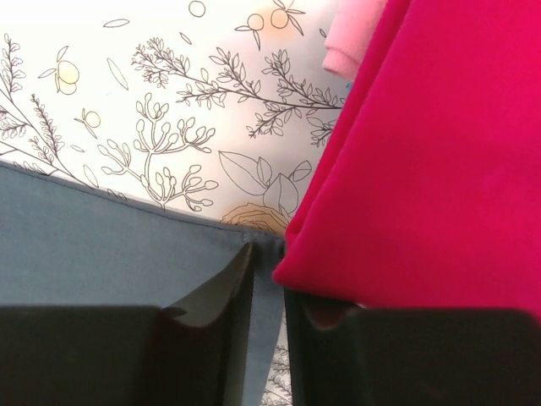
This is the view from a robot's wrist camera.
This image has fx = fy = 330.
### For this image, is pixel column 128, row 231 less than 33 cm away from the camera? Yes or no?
yes

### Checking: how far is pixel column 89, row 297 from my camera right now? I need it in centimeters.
17.3

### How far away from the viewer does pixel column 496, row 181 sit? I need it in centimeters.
7.6

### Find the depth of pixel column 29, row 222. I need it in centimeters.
16.1

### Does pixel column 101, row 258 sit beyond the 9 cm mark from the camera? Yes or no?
yes

